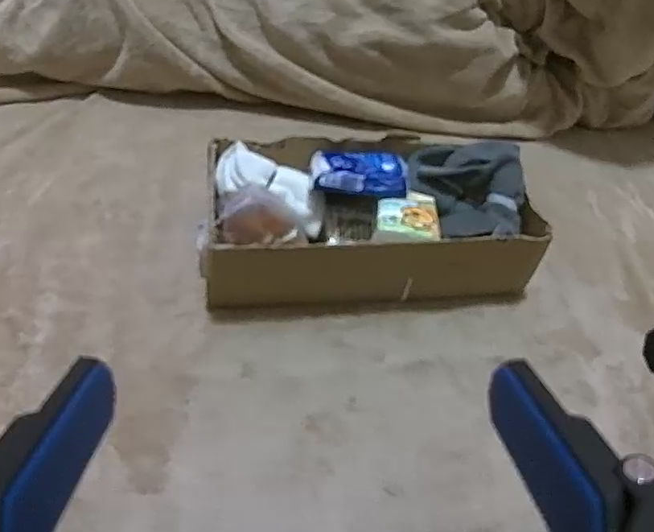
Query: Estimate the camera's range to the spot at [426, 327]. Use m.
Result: 0.357 metres
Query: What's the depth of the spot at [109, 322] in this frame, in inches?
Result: 12.6 inches
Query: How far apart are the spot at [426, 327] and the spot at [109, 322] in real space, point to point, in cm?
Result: 22.7 centimetres
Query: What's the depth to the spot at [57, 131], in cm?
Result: 47.1 centimetres
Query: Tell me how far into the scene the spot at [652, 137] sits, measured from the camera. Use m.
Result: 0.689 metres
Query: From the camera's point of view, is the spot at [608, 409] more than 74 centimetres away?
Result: No
